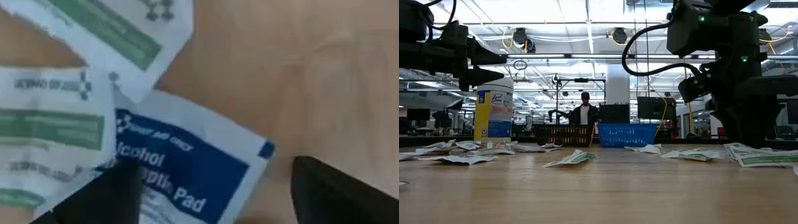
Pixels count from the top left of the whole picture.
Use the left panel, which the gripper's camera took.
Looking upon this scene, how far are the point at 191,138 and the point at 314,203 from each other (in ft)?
0.10

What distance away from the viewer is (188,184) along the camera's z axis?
106 millimetres

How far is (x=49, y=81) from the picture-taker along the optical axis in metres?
0.09

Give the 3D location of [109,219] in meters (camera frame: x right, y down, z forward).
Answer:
(-0.016, 0.019, 0.074)

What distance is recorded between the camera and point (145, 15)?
0.09m

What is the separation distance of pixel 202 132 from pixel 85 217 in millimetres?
39

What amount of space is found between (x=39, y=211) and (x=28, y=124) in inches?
0.91

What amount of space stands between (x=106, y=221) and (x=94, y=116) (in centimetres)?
3.1

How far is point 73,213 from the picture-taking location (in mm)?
72

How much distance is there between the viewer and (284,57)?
0.323 feet

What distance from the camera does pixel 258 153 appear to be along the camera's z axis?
10.5 cm

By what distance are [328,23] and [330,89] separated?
1.6cm

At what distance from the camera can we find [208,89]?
10.0 centimetres

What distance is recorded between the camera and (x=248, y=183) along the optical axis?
0.348ft

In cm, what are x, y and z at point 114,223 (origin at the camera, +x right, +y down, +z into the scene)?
(-1.5, 2.0, 7.7)

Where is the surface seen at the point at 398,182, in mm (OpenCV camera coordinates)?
(51, 18, 113)

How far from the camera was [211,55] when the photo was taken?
97 millimetres
